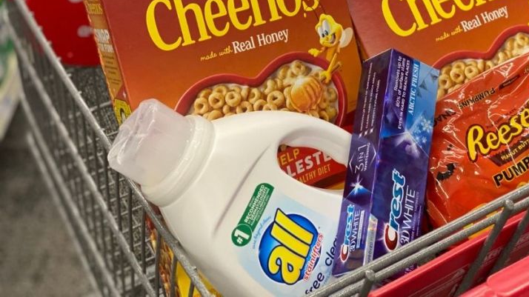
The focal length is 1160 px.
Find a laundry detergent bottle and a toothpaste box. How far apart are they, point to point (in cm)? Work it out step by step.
Laundry detergent bottle: at (238, 195), depth: about 92.7 cm
Toothpaste box: at (387, 159), depth: about 99.4 cm
Difference in the image plane: about 12.2 cm
Depth difference = 99.4 - 92.7 = 6.7 cm
Distance = sqrt(difference in the image plane^2 + depth difference^2) = sqrt(12.2^2 + 6.7^2) = 13.9 cm
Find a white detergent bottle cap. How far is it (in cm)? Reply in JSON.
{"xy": [150, 143], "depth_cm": 89.5}
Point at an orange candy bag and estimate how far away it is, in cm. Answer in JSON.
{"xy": [522, 124], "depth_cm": 106.7}
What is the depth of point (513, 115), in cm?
107.2
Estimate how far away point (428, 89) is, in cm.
104.2
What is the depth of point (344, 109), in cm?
109.8
